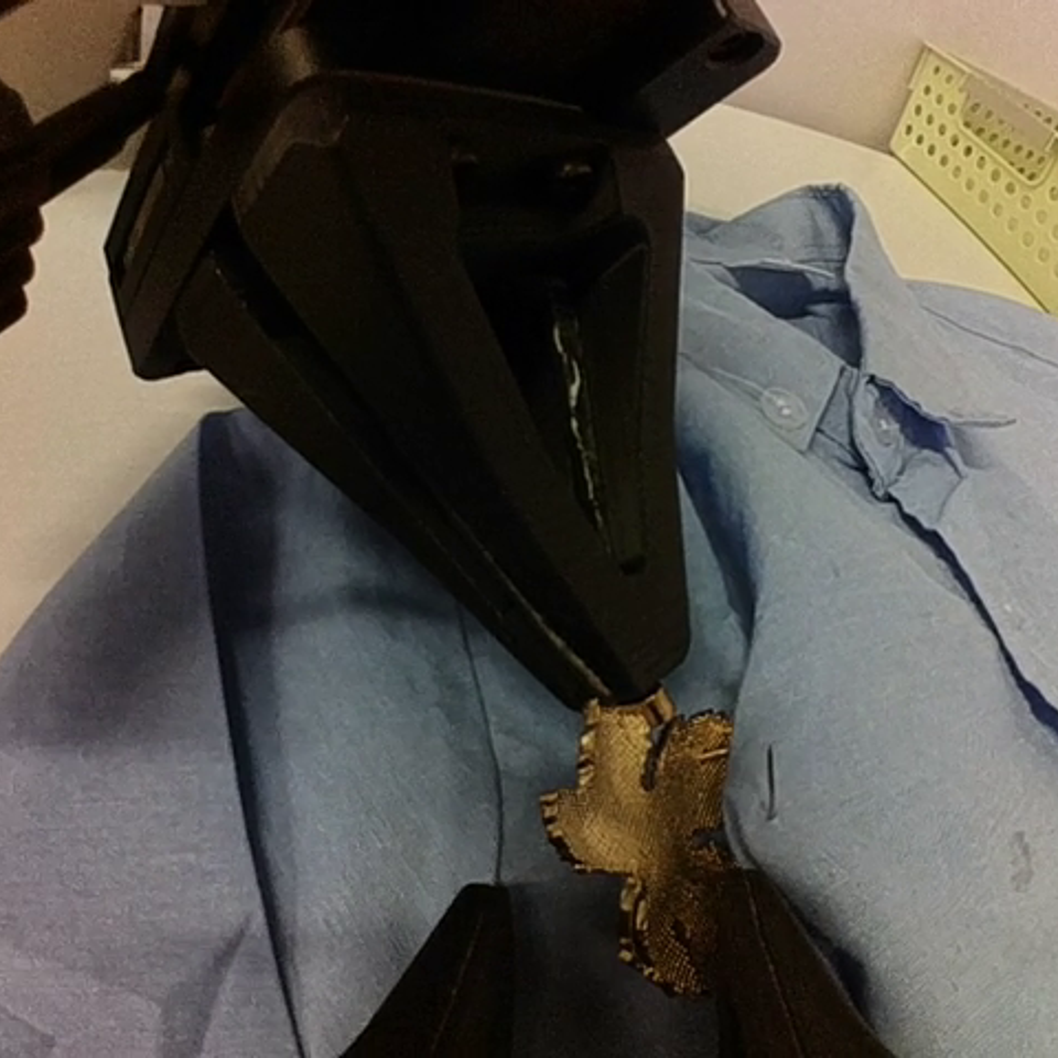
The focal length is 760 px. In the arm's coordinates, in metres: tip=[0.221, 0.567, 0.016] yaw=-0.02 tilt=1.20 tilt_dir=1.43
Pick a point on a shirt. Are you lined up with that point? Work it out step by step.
Shirt: pixel (1012, 633)
Going straight down, the gripper lands at: (608, 917)
Error right in the image: about 0.101 m
Error up in the image: about 0.065 m
Image right, in the arm's axes = (cos(yaw), sin(yaw)) = (cos(-0.02), sin(-0.02)) = (1.000, -0.020)
Image up, in the arm's axes = (-sin(yaw), cos(yaw)) = (0.020, 1.000)
Move = error right * image right + error up * image up = 0.101 * (1.000, -0.020) + 0.065 * (0.020, 1.000) = (0.102, 0.063) m
New position = tip + move = (0.221, 0.567) + (0.102, 0.063) = (0.323, 0.630) m
Distance to move = sqrt(0.102^2 + 0.063^2) = 0.120 m
Lined up (within 0.02 m)? 0.120 >= 0.02, so no
